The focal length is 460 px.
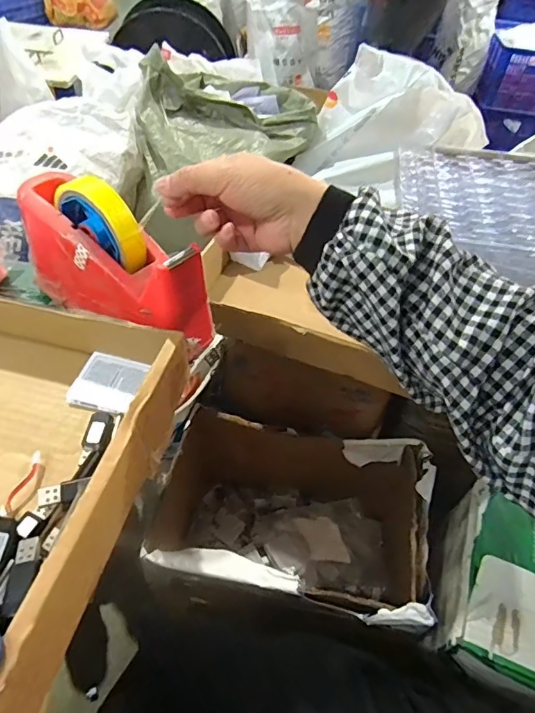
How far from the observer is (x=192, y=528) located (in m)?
0.991

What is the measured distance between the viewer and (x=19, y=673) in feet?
0.747

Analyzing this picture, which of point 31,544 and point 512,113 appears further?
point 512,113

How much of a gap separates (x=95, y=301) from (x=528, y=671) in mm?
720

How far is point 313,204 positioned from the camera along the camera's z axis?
0.307 m

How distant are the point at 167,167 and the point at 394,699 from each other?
3.768 ft

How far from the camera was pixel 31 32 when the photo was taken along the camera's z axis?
6.415 ft

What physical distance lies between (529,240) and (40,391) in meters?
0.698

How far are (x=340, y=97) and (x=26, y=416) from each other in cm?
121.0

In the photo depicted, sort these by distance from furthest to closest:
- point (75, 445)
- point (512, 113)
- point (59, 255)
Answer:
1. point (512, 113)
2. point (59, 255)
3. point (75, 445)

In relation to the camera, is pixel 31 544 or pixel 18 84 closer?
pixel 31 544

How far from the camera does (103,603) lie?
0.955 m

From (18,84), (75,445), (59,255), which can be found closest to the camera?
(75,445)

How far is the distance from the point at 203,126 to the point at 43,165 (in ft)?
1.362

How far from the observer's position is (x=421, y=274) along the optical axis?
0.300 meters

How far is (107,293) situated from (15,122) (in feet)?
3.346

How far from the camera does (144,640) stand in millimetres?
623

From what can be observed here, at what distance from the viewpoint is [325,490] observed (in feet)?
3.109

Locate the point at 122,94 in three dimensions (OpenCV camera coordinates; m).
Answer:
(-0.430, -0.775, 1.369)

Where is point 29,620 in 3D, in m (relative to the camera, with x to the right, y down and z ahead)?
(-0.122, 0.135, 0.237)

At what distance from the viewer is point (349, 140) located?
123.5 centimetres

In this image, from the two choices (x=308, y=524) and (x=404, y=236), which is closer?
(x=404, y=236)

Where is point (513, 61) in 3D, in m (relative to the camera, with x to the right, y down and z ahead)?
(1.182, -1.419, 2.225)
